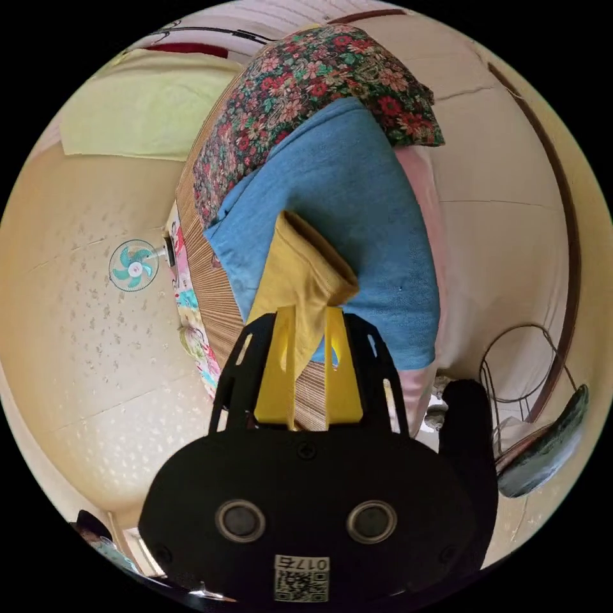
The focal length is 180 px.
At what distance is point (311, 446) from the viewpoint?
0.046 m

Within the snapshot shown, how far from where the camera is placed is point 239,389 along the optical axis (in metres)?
0.068

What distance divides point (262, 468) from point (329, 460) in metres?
0.020

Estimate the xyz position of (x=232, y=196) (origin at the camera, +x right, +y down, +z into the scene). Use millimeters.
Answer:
(-119, -188, 234)

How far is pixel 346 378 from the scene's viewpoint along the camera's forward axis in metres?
0.073

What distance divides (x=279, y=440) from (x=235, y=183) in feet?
1.133

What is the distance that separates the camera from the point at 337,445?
0.045 metres

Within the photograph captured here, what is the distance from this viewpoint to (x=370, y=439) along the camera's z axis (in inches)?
1.82

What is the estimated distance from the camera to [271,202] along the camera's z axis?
0.614 ft

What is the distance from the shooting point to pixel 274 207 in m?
0.188

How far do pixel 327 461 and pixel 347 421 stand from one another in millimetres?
20

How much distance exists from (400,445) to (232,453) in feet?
0.175

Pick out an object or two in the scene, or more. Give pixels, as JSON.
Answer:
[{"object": "floral cloth", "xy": [306, 83]}, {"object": "fan", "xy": [134, 269]}, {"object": "wire stand", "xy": [530, 364]}, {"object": "blue cloth", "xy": [357, 211]}]

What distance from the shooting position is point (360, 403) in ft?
0.208

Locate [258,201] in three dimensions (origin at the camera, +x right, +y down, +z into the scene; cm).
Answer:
(-6.1, -14.5, 19.8)
